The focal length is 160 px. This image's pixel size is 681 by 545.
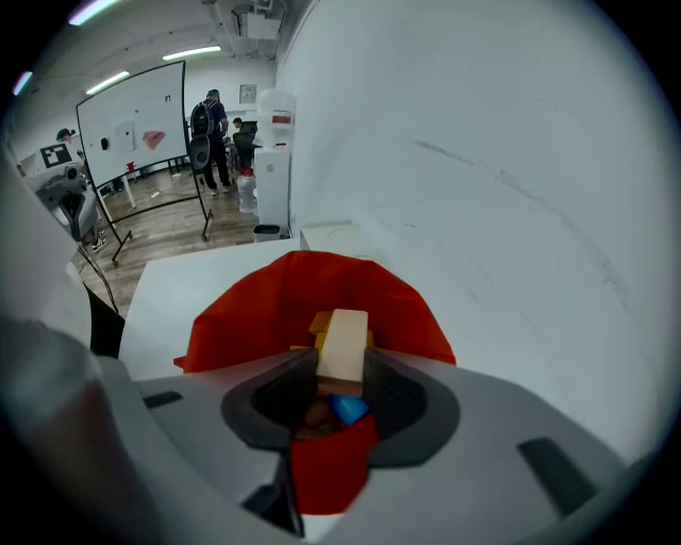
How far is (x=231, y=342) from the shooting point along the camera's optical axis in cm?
9.9

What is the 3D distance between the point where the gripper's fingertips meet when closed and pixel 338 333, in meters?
0.014

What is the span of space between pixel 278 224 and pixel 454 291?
1.582 m

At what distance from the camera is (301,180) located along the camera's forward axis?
35.36 inches

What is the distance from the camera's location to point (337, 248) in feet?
1.110

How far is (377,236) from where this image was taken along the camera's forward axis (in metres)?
0.348

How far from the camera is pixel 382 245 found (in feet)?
1.101

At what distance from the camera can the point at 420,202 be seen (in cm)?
22.9

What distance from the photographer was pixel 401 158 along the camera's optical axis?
241mm

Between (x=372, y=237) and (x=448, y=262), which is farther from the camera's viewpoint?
(x=372, y=237)

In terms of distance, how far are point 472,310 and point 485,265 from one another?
6.2 cm

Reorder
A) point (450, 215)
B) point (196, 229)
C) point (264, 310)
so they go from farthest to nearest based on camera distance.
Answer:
point (196, 229) > point (450, 215) > point (264, 310)

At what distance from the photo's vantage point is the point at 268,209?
1.354m

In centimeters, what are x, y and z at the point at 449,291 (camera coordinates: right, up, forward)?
(16.0, -3.1, 20.6)

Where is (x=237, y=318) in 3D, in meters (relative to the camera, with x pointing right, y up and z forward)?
(-0.074, -0.035, 0.102)

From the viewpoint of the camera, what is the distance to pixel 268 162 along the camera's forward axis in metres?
1.066

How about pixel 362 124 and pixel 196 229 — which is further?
pixel 196 229

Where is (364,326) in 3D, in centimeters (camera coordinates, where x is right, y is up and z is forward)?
(2.0, -4.5, 12.3)

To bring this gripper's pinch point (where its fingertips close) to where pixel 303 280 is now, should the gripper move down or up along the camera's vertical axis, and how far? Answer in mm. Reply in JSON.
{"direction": "up", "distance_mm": 44}

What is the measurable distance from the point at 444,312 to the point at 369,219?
251 mm

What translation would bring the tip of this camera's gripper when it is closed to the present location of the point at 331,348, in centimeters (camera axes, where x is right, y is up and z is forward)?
(0.1, -0.5, 0.5)

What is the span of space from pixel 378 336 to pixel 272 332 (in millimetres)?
110

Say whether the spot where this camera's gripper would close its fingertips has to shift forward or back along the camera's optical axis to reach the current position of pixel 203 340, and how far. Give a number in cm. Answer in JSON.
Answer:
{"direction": "back", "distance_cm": 2.7}

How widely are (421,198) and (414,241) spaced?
0.071 metres

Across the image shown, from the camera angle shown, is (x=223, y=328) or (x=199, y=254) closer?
(x=223, y=328)

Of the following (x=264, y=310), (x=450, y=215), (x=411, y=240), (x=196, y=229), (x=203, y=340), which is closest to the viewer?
(x=203, y=340)

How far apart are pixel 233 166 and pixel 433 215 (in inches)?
127.67
